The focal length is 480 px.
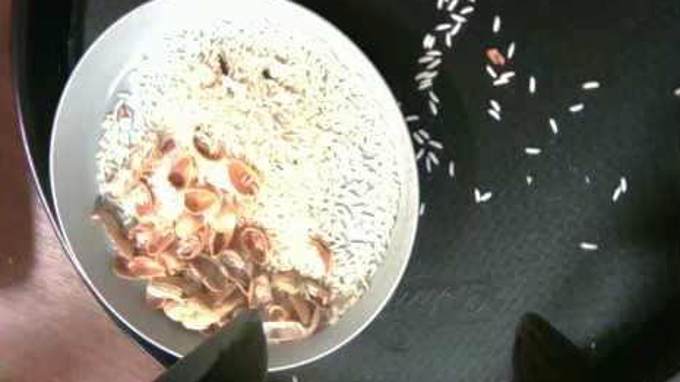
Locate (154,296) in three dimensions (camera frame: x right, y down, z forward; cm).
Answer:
(-9.8, 5.5, 26.5)

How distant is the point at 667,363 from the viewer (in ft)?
0.690

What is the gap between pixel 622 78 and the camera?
0.196 meters

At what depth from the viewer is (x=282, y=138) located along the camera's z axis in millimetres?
230

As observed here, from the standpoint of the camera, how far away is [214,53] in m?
0.233

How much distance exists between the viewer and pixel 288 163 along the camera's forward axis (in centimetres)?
23.3

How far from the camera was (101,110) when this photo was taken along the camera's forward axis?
255 mm

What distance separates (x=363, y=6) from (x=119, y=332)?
23.2cm

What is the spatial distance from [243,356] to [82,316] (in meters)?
0.254

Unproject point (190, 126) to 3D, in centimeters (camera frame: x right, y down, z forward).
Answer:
(-7.3, -3.2, 24.1)

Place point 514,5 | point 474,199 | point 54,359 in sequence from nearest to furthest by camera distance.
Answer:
point 514,5, point 474,199, point 54,359

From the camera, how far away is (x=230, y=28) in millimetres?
226

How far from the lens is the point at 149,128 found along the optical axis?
0.252m

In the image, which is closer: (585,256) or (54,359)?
(585,256)

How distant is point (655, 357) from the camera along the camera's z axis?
0.214 m

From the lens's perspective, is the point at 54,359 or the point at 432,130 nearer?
the point at 432,130

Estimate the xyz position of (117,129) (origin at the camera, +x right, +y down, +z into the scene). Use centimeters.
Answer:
(-11.6, -3.3, 25.9)

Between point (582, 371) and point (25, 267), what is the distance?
1.053ft

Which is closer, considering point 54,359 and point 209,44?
point 209,44

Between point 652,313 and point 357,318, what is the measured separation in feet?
0.462

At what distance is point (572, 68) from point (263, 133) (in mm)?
146

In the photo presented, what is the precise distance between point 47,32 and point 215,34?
0.091 meters

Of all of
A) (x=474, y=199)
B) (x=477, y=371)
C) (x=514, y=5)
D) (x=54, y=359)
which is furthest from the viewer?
(x=54, y=359)
